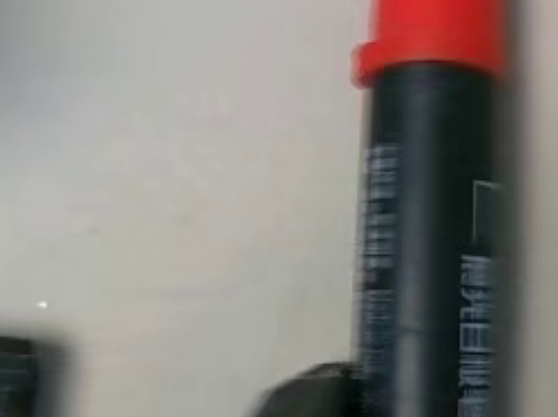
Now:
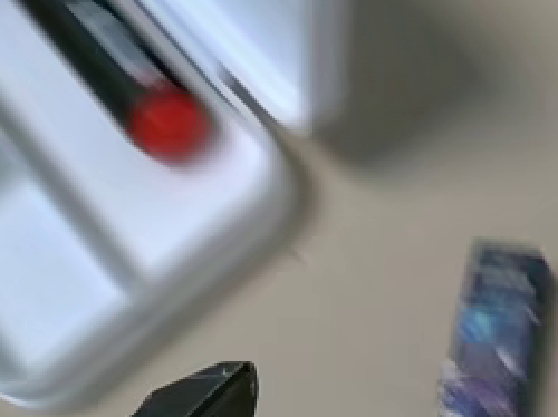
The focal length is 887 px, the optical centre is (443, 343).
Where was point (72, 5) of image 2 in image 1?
out of view
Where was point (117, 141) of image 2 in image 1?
out of view
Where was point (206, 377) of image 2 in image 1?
on the gripper
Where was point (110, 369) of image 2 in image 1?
out of view
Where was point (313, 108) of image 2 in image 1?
out of view
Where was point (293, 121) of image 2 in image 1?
out of view
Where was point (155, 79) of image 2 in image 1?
out of view
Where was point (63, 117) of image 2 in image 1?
out of view
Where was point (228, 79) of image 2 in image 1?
out of view
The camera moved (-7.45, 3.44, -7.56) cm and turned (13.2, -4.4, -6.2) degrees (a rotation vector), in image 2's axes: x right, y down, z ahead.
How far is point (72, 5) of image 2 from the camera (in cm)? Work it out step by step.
Same point in image 1: out of view, so can't triangulate
Estimated depth: about 21.1 cm
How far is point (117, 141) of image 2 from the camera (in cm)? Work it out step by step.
Same point in image 1: out of view, so can't triangulate
Estimated depth: about 22.2 cm
